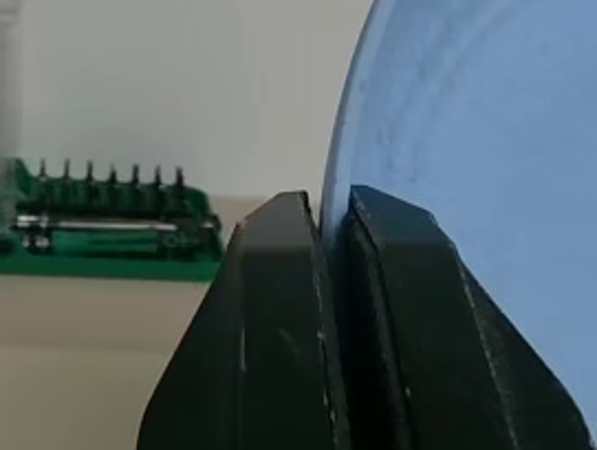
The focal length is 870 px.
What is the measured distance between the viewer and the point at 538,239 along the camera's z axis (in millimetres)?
133

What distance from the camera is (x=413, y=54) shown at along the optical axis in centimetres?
12.7

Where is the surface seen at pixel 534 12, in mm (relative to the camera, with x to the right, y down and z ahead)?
(38, -35, 143)

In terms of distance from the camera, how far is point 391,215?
0.09 m

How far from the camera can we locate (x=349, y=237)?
90 millimetres

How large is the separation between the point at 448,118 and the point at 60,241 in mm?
454

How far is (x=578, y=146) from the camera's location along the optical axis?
5.56 inches

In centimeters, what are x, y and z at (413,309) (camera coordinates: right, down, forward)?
(0.9, 0.7, 7.5)

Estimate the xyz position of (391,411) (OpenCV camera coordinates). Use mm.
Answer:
(7, 14, 68)

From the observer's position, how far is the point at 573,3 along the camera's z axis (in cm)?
14.7

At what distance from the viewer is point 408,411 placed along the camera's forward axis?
0.220ft

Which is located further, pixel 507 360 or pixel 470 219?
pixel 470 219

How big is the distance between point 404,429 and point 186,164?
612 mm

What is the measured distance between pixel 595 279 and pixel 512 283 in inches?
0.59

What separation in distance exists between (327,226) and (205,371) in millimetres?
31

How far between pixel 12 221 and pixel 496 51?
1.536 ft

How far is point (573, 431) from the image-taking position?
0.07 m

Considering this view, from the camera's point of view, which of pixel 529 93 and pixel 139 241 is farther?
pixel 139 241

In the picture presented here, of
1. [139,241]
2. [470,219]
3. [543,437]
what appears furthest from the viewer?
[139,241]

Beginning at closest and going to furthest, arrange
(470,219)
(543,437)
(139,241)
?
(543,437)
(470,219)
(139,241)

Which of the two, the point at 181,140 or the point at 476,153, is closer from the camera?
the point at 476,153

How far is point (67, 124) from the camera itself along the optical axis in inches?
24.76

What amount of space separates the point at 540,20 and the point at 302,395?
0.321 ft
